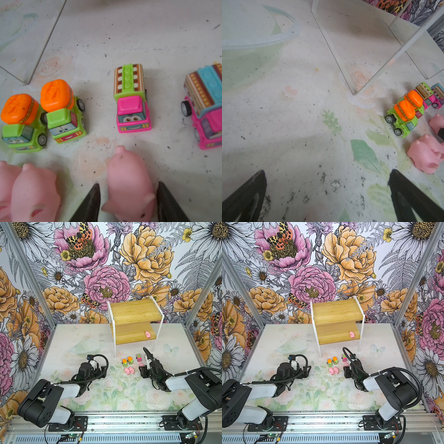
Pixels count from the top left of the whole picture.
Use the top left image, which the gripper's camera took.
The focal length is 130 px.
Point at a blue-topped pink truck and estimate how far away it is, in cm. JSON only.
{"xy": [215, 110], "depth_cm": 8.2}
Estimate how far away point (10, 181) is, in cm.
10.6
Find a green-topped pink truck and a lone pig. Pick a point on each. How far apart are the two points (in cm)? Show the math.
Green-topped pink truck: pixel (132, 105), depth ≈ 9.8 cm
Lone pig: pixel (127, 168), depth ≈ 8.6 cm
Gap in the image plane ≈ 3.9 cm
Depth gap = 9.8 − 8.6 = 1.2 cm
Straight-line distance = √(gap in the image plane² + depth gap²) = √(3.9² + 1.2²) = 4.1 cm
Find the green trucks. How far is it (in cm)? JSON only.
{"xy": [64, 114], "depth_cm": 11.1}
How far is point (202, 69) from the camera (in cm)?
9.2
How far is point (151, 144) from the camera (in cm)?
11.4
